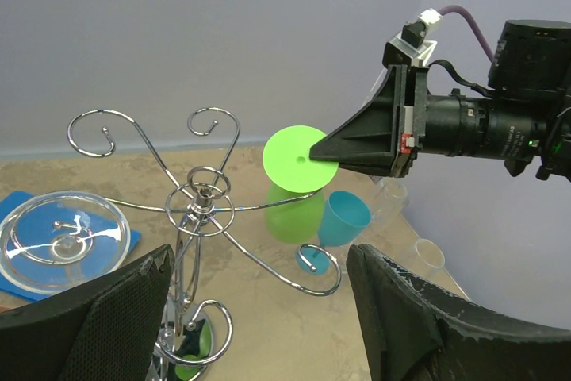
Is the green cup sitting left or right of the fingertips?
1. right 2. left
1
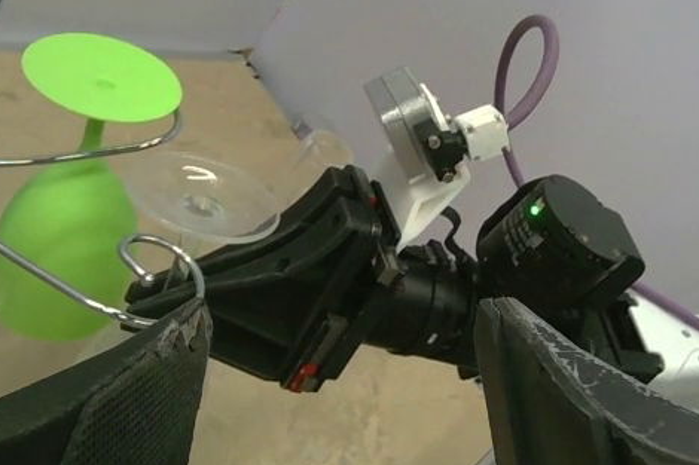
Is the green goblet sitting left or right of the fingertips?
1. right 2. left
2
